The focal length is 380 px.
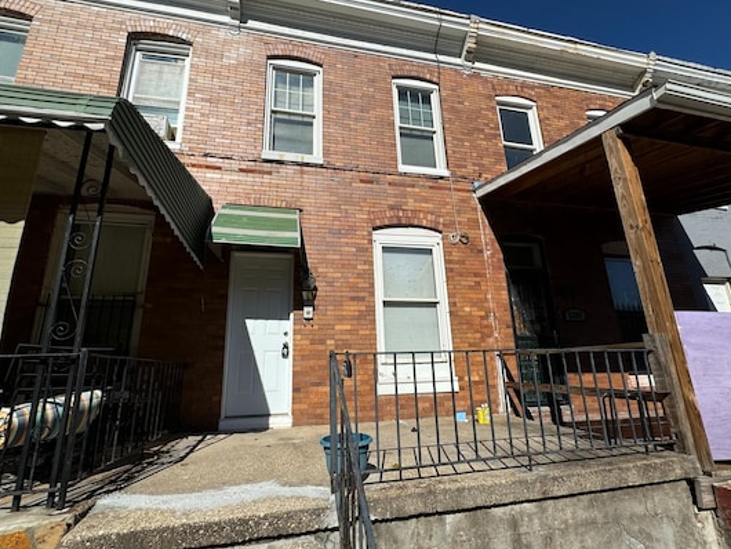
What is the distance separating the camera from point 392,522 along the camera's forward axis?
8.49ft

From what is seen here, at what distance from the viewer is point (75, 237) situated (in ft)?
11.8

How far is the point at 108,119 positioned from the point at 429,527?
12.9ft

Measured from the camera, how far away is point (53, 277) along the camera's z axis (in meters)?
5.07

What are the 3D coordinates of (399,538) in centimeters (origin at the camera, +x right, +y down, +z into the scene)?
(23, 185, 259)

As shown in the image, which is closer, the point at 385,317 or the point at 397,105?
the point at 385,317

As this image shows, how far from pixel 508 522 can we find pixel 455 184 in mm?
5214

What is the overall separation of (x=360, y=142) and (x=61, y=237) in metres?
4.66

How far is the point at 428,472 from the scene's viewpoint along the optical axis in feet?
9.95

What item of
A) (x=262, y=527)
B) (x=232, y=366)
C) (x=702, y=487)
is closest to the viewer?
(x=262, y=527)

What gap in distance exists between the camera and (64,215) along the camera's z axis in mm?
5133

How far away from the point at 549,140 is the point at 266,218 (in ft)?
18.9

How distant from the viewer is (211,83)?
20.1 feet

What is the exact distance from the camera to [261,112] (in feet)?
20.4

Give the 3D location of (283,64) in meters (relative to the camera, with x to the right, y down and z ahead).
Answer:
(-1.44, -3.66, 6.65)

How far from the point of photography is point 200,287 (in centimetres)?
524

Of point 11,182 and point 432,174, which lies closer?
point 11,182

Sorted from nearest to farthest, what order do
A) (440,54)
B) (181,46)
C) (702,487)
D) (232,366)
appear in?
1. (702,487)
2. (232,366)
3. (181,46)
4. (440,54)

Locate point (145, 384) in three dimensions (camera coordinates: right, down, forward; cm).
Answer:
(-238, 119, 401)

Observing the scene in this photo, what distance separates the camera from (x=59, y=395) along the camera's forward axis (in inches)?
132

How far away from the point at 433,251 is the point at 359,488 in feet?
15.1

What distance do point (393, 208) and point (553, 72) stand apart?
16.4ft

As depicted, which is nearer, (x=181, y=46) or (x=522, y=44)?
(x=181, y=46)
